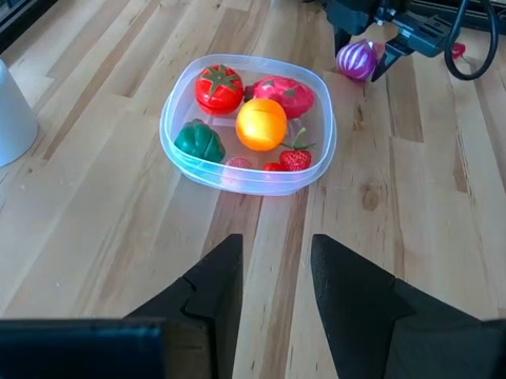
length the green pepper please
Around 4.6 centimeters
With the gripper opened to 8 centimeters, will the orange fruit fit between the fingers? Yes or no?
Yes
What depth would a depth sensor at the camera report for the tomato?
Around 35.2 centimeters
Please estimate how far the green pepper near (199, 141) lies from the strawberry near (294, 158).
Around 9.1 centimeters
